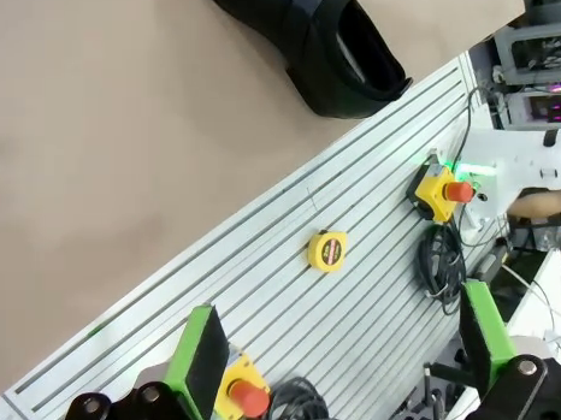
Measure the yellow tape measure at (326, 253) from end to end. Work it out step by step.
Actual span ≈ 6.0 cm
Edge pixels: (326, 231), (326, 272)
Apparent span = 272 − 231 = 41 px
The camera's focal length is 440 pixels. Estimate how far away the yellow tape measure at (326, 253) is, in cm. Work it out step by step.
Distance = focal length × actual span / apparent span = 440 × 6.0 / 41 = 64.4 cm
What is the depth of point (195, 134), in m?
0.36
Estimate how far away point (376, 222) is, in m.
0.73
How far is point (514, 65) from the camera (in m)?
2.53
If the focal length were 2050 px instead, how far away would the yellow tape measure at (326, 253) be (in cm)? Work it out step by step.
Distance = focal length × actual span / apparent span = 2050 × 6.0 / 41 = 300.0 cm
